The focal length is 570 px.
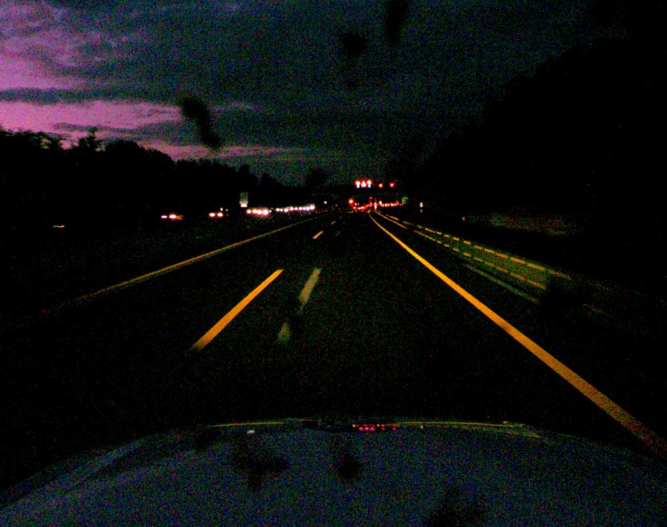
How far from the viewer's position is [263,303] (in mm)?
8837

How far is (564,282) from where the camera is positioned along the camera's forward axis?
797 cm

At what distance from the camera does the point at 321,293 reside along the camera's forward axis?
9665 mm

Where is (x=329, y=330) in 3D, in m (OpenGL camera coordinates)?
(-0.04, -0.78, -6.89)

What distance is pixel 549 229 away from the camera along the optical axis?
58.5 ft

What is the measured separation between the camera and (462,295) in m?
9.17

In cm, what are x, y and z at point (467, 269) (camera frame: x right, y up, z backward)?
(294, -13, -1249)

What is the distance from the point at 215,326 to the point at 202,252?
11283mm

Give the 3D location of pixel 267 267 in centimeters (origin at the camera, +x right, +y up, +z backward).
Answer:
(-155, -9, -1360)

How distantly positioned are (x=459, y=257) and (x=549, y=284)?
6.46m

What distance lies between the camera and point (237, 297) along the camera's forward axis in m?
9.47

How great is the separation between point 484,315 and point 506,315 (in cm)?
29

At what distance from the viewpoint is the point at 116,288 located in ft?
34.3

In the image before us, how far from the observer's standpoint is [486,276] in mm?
11405

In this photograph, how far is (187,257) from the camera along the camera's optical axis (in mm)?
16386

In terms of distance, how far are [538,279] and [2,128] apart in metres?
86.7

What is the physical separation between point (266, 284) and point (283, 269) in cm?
254
